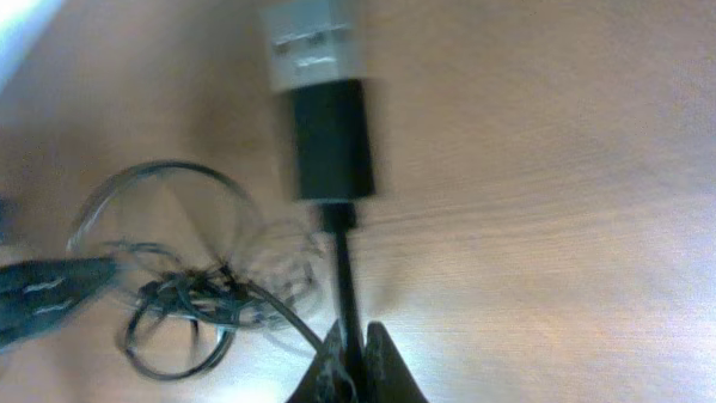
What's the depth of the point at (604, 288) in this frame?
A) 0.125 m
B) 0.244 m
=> B
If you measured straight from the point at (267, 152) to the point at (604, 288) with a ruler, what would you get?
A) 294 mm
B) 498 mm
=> A
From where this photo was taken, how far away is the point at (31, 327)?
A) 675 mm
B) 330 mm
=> B
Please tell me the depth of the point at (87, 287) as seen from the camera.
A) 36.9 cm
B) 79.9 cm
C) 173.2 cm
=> A
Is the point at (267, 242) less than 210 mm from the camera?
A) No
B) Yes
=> A
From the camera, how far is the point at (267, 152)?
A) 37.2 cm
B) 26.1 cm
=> A
